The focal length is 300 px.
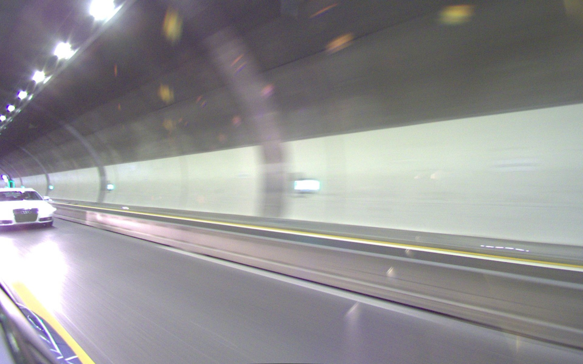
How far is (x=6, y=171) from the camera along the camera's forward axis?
5717cm

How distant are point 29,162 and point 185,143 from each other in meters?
37.4

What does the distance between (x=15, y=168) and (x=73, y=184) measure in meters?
28.4

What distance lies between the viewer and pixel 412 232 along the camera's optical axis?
8425 millimetres

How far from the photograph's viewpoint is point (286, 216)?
1170cm

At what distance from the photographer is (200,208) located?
1554 centimetres

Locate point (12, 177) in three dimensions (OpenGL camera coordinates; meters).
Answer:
(-49.74, 0.67, -54.98)

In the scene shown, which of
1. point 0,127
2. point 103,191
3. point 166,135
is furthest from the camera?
point 0,127

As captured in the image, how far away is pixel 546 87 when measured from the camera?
662 centimetres

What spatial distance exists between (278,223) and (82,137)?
2124cm

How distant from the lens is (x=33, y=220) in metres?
12.7

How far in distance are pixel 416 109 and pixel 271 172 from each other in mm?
6186

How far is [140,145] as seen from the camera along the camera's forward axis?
761 inches

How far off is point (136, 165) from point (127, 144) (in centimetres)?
146

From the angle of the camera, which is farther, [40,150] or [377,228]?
[40,150]

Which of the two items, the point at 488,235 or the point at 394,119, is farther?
the point at 394,119

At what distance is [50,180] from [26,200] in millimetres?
31216

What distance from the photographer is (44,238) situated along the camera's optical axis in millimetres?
8769

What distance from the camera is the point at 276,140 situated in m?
12.1

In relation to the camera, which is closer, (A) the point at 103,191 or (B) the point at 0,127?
(A) the point at 103,191

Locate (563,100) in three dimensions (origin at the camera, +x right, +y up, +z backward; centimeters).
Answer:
(597, 169, -654)

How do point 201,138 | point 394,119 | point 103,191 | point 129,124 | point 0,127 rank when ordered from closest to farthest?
point 394,119 < point 201,138 < point 129,124 < point 103,191 < point 0,127

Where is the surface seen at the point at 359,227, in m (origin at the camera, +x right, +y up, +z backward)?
(2.24, -1.41, -9.30)
